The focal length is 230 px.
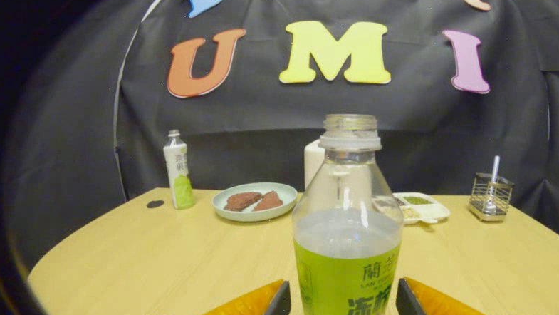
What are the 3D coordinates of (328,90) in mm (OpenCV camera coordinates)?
(133, -230, 648)

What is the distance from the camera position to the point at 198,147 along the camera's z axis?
2.467 ft

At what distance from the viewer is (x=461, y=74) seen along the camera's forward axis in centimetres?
52.1

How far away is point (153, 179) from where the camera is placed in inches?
31.32

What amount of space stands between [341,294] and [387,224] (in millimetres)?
51

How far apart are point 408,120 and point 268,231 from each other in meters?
0.521

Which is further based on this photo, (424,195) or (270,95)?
(270,95)

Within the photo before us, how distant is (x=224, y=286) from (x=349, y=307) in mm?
207

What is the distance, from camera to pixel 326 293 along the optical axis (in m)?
0.102

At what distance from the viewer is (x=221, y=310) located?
0.307 ft

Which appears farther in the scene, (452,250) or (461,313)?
(452,250)

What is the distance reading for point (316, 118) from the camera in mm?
660

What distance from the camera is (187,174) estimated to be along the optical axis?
0.553 metres

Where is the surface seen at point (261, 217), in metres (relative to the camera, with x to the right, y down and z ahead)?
(-0.038, 0.131, 0.432)

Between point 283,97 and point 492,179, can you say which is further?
point 283,97

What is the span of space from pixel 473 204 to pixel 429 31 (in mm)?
663

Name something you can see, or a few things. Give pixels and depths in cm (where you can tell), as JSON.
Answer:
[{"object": "plate", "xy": [255, 202], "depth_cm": 54.2}, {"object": "bottle", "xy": [347, 267], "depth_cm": 9.4}, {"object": "tray", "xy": [424, 207], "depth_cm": 40.5}, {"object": "white container", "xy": [313, 162]}]

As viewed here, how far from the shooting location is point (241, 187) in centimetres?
59.9
